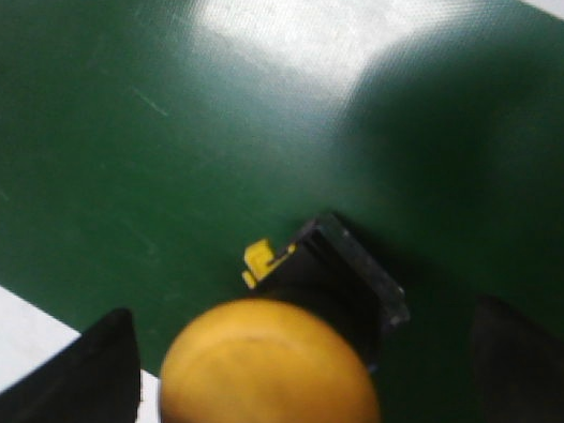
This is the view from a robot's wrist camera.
### distance camera the spot at column 311, row 137
(Unit: inches)
approx. 6.0 inches

### Could you tell me how far apart the spot at column 178, row 319 and the spot at column 62, row 50 really are in inches?
approx. 3.7 inches

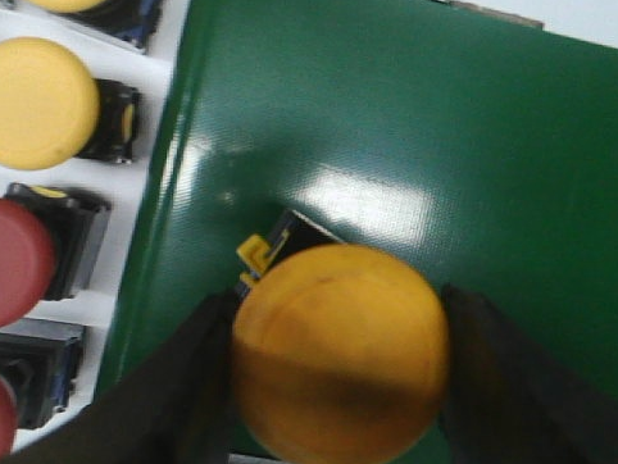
### distance camera the spot at column 123, row 450
(Unit: inches)
approx. 2.8 inches

### Could you tell me how far apart the spot at column 123, row 450 and the spot at column 468, row 223 really are in inches?
approx. 5.9 inches

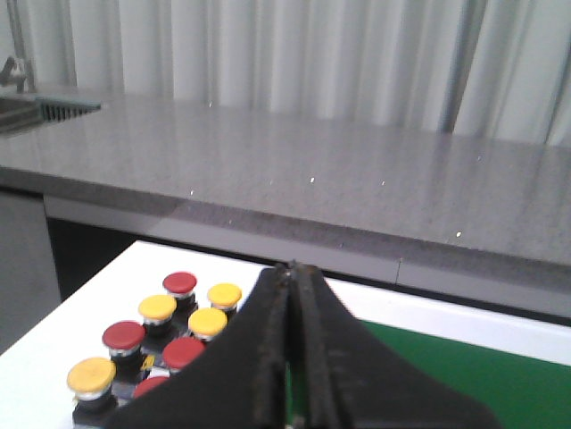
### distance camera the spot at column 279, row 20
(Unit: inches)
approx. 44.7 inches

### Could you tell me how far apart the spot at column 10, row 163 and the spot at column 494, row 25 really are in inches?
approx. 43.0 inches

